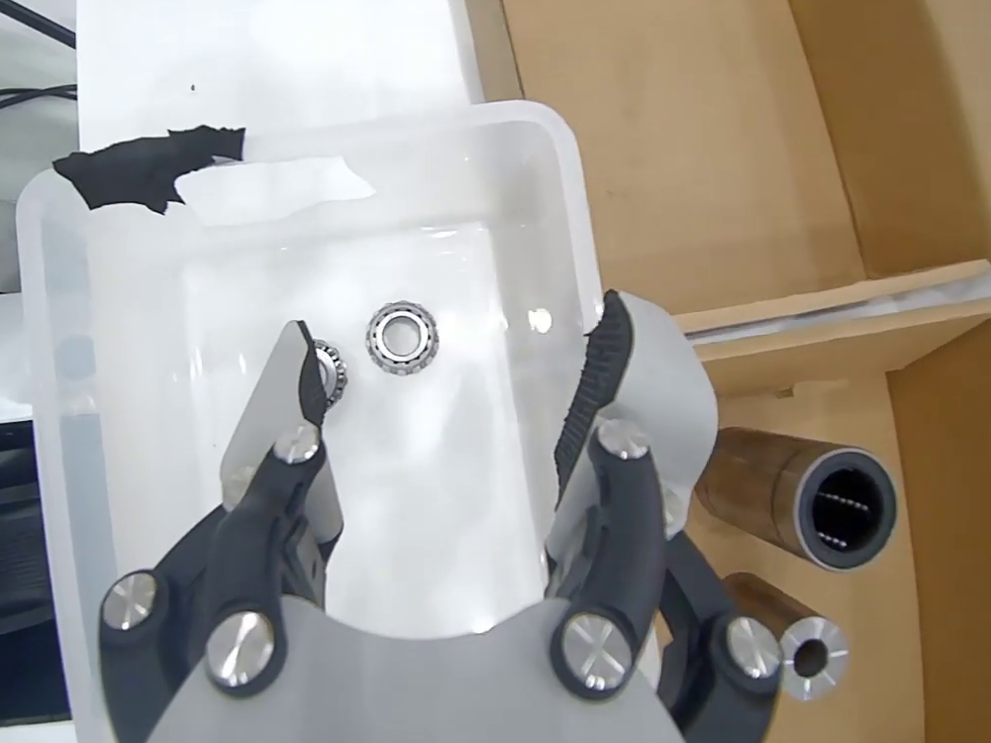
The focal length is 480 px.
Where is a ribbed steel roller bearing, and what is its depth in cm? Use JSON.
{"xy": [403, 337], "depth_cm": 24.8}
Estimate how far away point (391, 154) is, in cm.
17.7
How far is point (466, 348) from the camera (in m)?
0.252
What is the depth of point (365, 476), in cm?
24.4
